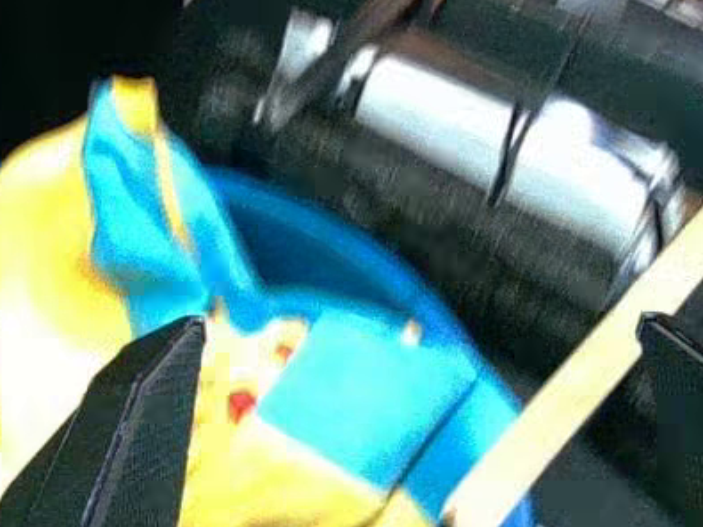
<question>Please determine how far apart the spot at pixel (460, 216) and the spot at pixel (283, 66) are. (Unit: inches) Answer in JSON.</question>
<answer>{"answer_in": 4.3}</answer>
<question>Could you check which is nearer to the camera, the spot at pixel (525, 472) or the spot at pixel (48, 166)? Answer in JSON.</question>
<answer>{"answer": "spot at pixel (525, 472)"}</answer>
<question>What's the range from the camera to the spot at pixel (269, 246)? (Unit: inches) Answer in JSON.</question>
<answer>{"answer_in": 12.3}</answer>
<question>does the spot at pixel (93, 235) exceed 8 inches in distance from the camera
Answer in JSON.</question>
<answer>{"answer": true}</answer>
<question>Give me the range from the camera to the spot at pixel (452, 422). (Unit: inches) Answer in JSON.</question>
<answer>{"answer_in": 9.1}</answer>
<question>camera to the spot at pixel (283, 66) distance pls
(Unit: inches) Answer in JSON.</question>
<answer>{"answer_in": 12.9}</answer>
